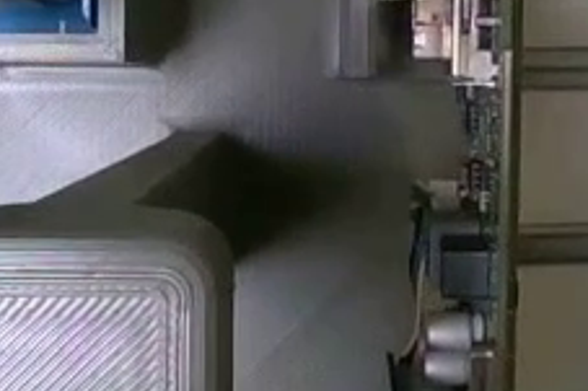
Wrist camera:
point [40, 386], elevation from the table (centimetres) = 14
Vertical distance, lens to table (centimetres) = 22
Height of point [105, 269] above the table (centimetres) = 14
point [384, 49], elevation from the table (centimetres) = 4
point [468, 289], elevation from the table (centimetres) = 7
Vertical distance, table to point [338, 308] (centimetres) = 0
